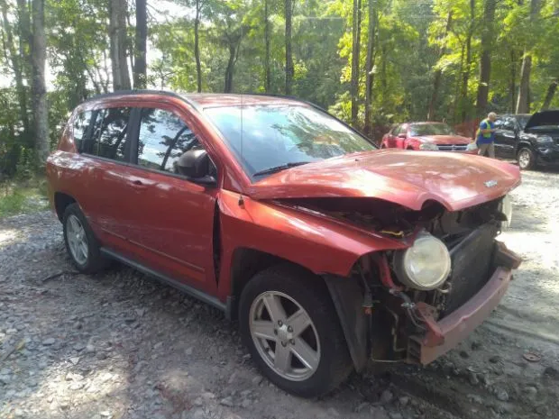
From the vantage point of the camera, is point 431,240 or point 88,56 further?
point 88,56

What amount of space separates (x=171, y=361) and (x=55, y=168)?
9.76ft

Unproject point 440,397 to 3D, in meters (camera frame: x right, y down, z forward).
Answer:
(1.03, 1.21, 2.89)

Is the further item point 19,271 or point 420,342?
point 19,271

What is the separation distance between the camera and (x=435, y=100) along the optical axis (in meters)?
26.4

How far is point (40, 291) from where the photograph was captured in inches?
188

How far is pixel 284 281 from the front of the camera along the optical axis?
9.08ft

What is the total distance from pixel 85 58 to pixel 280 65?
1240cm

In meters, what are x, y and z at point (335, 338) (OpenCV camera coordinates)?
(0.32, 0.74, 2.60)

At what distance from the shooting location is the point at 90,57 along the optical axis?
21.8 m

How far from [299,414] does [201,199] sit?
1.56 metres

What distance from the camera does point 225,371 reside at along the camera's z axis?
10.7ft

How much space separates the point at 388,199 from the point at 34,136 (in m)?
15.3

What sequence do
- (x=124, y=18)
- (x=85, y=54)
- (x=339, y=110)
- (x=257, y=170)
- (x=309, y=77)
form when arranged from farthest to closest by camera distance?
1. (x=309, y=77)
2. (x=339, y=110)
3. (x=85, y=54)
4. (x=124, y=18)
5. (x=257, y=170)

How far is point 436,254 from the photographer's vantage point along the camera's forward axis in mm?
2413

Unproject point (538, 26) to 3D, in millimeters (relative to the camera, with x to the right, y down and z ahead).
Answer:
(10241, -7230, 17849)

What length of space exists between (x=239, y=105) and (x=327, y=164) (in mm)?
1015

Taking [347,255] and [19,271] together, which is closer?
[347,255]

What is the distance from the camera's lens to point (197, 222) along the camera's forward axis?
328 cm

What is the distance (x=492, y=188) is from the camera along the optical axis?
281 cm

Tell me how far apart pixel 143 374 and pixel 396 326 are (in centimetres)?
187

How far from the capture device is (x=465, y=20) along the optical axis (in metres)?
20.8

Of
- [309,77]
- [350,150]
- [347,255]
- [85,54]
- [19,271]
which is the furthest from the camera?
[309,77]
